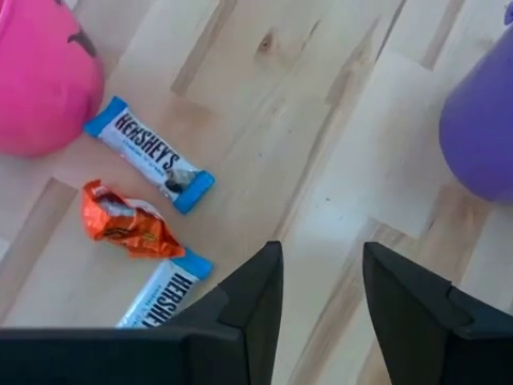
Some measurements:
[request] Which way across the photo must the pink cup be dragged so that it reaches the orange-wrapped candy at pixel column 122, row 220? Pick right or left.
[a] left
[b] right
[reply] b
[request] Compared with the orange-wrapped candy, is the pink cup down or up in the picture?
[a] down
[b] up
[reply] b
